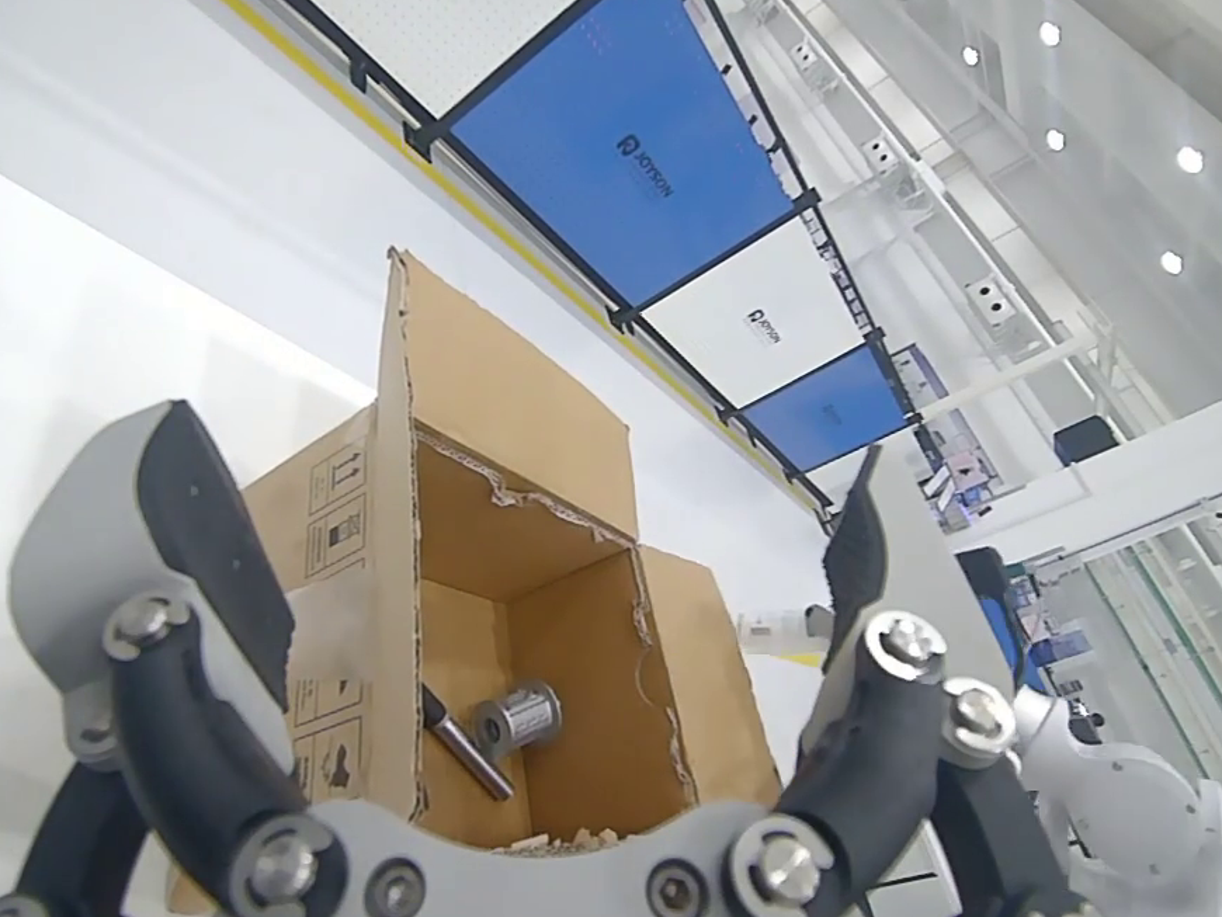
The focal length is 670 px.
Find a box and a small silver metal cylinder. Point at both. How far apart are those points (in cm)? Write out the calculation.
Box: pixel (450, 541), depth ≈ 53.7 cm
Small silver metal cylinder: pixel (513, 721), depth ≈ 52.7 cm
Offset across the image ≈ 15.0 cm
Depth offset = 53.7 - 52.7 = 1.0 cm
Distance = sqrt(offset across the image^2 + depth offset^2) = sqrt(15.0^2 + 1.0^2) = 15.0 cm
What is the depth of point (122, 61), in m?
1.474
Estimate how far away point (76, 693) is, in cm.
7.8
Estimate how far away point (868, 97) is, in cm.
646.2
